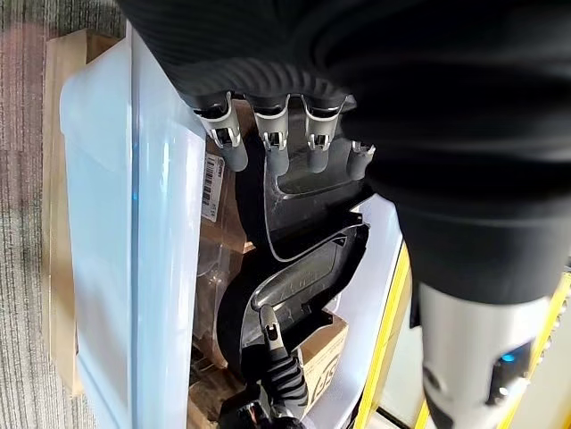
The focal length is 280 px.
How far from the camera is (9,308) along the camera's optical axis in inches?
23.44

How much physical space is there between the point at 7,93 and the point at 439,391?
75.4cm

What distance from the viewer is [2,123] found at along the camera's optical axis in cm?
50.3

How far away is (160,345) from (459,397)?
0.14m

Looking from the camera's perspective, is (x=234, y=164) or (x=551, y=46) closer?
(x=551, y=46)

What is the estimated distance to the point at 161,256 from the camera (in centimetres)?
14.0

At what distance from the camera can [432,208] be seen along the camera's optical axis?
5.6 cm

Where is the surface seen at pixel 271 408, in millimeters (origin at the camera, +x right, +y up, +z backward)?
(-20, -173, -273)

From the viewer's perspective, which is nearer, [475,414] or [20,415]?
[475,414]

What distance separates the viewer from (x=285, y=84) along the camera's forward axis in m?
0.08

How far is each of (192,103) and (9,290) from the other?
0.76 metres

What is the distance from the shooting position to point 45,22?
0.50 m

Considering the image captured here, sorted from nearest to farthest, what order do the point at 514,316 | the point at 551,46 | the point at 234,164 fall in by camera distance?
1. the point at 551,46
2. the point at 514,316
3. the point at 234,164

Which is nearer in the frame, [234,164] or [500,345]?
[500,345]

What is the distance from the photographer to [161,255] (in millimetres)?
140

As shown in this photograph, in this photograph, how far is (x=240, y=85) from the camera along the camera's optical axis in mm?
84

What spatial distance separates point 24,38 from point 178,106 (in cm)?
64.0

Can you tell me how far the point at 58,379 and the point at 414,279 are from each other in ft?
3.20

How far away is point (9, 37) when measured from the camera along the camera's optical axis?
0.47 m

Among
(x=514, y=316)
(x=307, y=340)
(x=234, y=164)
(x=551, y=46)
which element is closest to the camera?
(x=551, y=46)

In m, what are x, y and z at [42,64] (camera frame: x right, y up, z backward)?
(-0.468, 0.311, -0.519)

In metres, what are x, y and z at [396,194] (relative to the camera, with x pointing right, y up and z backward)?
(0.023, 0.008, -0.062)
